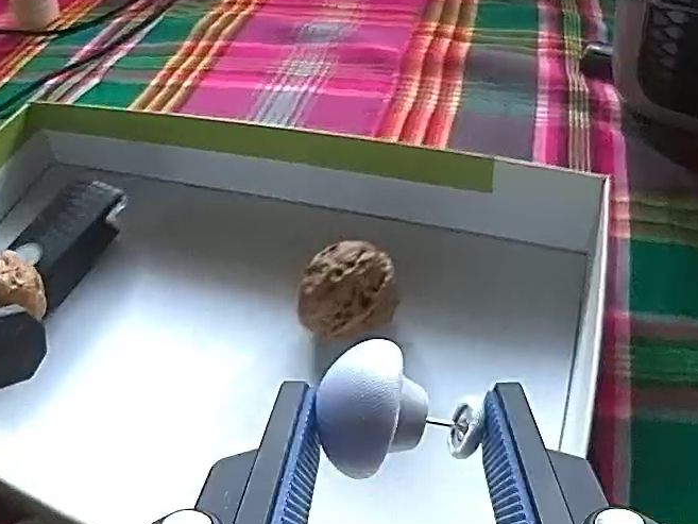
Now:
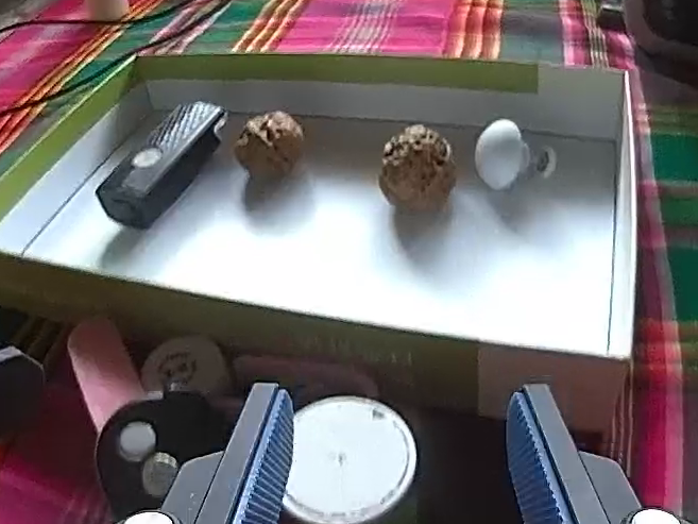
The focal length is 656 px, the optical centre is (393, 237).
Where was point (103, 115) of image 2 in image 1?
out of view
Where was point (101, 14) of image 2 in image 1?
[25, 22]
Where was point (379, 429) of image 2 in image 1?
out of view
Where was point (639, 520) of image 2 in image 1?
on the gripper
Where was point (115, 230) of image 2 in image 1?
out of view
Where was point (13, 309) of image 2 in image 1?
out of view
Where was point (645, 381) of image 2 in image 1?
out of view
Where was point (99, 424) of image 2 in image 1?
out of view
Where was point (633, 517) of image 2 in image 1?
on the gripper
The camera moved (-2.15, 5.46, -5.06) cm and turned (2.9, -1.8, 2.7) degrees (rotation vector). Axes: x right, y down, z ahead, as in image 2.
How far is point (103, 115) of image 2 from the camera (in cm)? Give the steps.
Same point in image 1: out of view, so can't triangulate
Depth by eye ~ 29.2 cm
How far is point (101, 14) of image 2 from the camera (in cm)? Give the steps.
Same point in image 1: (25, 22)
Lens distortion: too large to triangulate
Depth by eye ~ 45.0 cm
